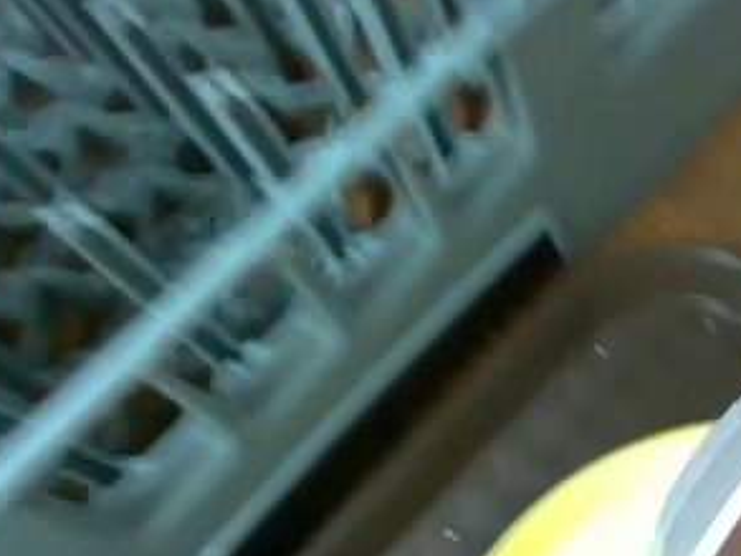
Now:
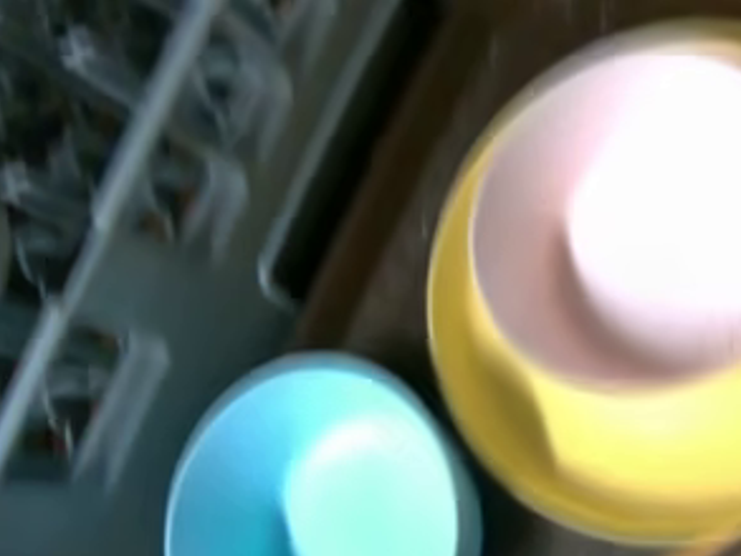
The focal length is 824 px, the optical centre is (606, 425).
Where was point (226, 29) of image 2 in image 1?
[284, 255]
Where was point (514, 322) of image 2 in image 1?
out of view
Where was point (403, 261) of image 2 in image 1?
out of view
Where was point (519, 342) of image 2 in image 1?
out of view
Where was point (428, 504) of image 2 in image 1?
out of view
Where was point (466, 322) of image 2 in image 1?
out of view
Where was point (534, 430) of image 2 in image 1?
out of view
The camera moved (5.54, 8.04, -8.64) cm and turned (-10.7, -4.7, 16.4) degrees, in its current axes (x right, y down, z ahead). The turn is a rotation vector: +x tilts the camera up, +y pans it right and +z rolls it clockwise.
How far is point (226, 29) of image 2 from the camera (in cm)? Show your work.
Same point in image 1: (284, 255)
Lens distortion: small
With the camera's turn undone = (284, 255) rotated by (10.7, 4.7, -16.4) degrees = (289, 189)
Shift in y = 189 - 29 = 160 px
Pixels from centre = 189 - 425 = -236 px
Depth = (focal length * move down - pixels from centre * move ahead) / shift = (824 * 8.04 - (-236) * (-8.64)) / 160 = (6624.96 - 2039.04) / 160 = 4585.92 / 160 = 28.7 cm
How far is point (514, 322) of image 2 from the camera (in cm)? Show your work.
Same point in image 1: out of view, so can't triangulate
Estimated depth ≈ 28.6 cm
